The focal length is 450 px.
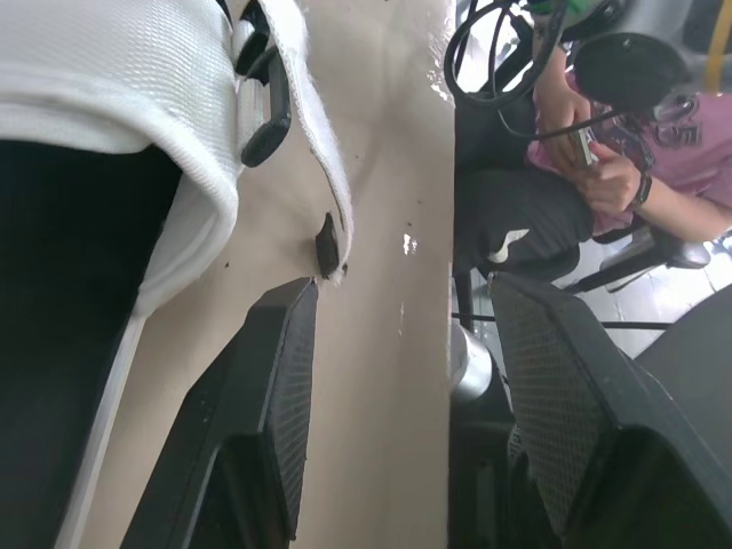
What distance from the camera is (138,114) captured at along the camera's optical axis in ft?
0.320

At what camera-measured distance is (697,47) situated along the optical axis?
256 mm

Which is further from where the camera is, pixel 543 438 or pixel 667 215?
pixel 667 215

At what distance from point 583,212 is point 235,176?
913mm

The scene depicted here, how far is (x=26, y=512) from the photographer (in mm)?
97

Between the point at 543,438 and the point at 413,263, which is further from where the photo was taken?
the point at 413,263

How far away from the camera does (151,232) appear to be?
14.2cm

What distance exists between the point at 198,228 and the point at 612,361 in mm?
104

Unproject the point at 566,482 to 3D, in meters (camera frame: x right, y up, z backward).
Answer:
(0.030, -0.033, -0.067)

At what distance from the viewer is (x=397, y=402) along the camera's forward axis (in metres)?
0.169

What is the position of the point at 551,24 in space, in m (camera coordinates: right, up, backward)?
(0.105, 0.139, -0.259)

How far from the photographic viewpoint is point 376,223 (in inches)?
8.26

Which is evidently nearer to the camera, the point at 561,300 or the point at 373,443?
the point at 561,300

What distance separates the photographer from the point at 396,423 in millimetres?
165

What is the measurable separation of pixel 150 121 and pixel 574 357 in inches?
3.80

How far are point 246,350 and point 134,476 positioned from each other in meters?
0.068

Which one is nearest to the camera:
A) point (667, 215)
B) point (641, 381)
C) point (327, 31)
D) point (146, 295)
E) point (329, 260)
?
point (641, 381)

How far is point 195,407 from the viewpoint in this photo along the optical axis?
0.064m

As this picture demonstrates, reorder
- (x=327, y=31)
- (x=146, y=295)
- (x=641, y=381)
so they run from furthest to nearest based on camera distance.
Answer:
1. (x=327, y=31)
2. (x=146, y=295)
3. (x=641, y=381)

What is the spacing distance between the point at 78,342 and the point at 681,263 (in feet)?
3.539

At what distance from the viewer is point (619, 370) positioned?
6.3 cm

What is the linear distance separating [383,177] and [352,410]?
0.120 m

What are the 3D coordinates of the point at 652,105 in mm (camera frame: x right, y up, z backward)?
(184, 105, -293)
